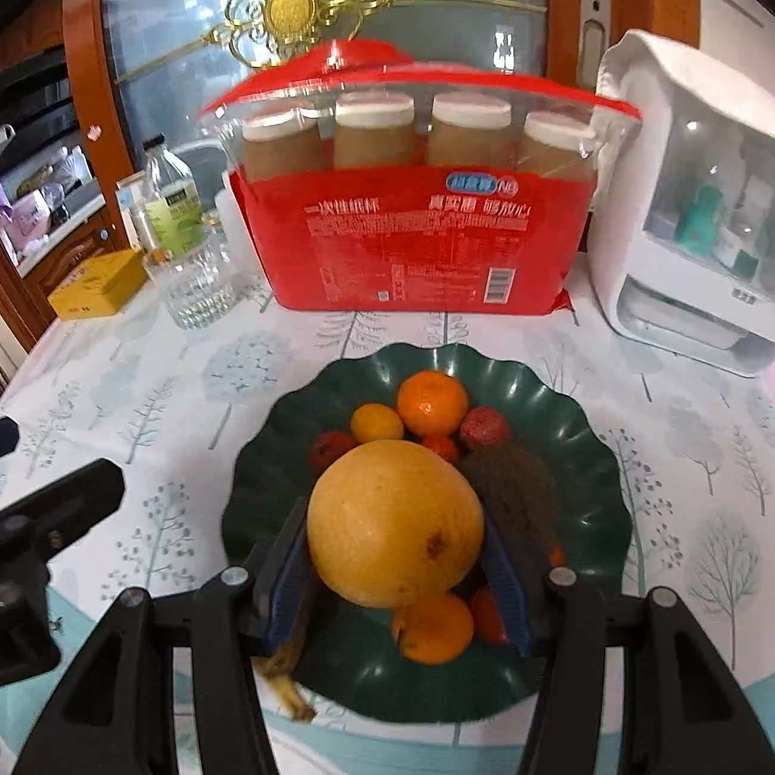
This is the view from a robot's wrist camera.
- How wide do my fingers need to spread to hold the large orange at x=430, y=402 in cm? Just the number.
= 4.5
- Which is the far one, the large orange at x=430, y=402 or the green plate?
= large orange
